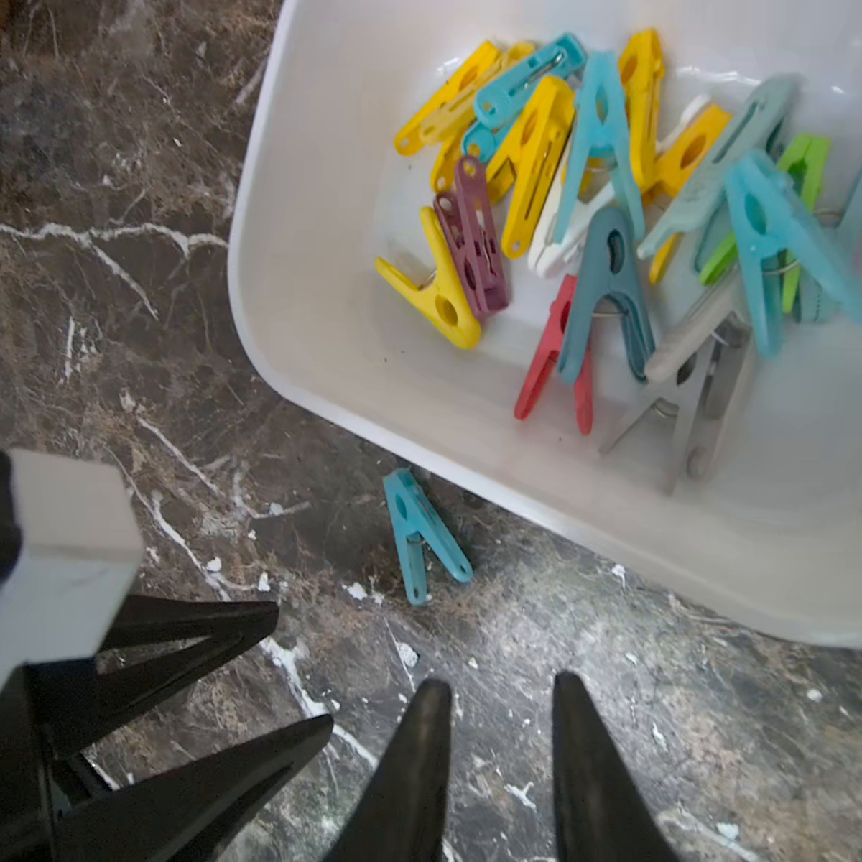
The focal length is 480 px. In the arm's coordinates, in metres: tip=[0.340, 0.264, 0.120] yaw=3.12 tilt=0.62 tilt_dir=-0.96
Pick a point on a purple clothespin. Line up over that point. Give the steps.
Purple clothespin: at (464, 205)
Going straight down, the gripper lands at: (603, 571)
Gap right in the image ≈ -0.048 m
Gap up in the image ≈ 0.134 m
Image right, in the arm's axes = (cos(yaw), sin(yaw)) = (cos(3.12), sin(3.12)) = (-1.000, 0.022)
Image up, in the arm's axes = (-sin(yaw), cos(yaw)) = (-0.022, -1.000)
Move = gap right × image right + gap up × image up = -0.048 × (-1.000, 0.022) + 0.134 × (-0.022, -1.000) = (0.045, -0.135) m
Goal = tip + move = (0.340, 0.264) + (0.045, -0.135) = (0.385, 0.129) m
Distance to move = √(0.045² + (-0.135)²) = 0.142 m
Lined up to begin with (within 0.02 m)? 0.142 ≥ 0.02, so no
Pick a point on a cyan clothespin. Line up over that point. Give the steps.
Cyan clothespin: at (416, 522)
Going straight down, the gripper lands at: (603, 571)
Gap right in the image ≈ -0.079 m
Gap up in the image ≈ 0.015 m
Image right, in the arm's axes = (cos(yaw), sin(yaw)) = (cos(3.12), sin(3.12)) = (-1.000, 0.022)
Image up, in the arm's axes = (-sin(yaw), cos(yaw)) = (-0.022, -1.000)
Move = gap right × image right + gap up × image up = -0.079 × (-1.000, 0.022) + 0.015 × (-0.022, -1.000) = (0.079, -0.017) m
Goal = tip + move = (0.340, 0.264) + (0.079, -0.017) = (0.419, 0.247) m
Distance to move = √(0.079² + (-0.017)²) = 0.081 m
Lined up to begin with (within 0.02 m)? 0.081 ≥ 0.02, so no
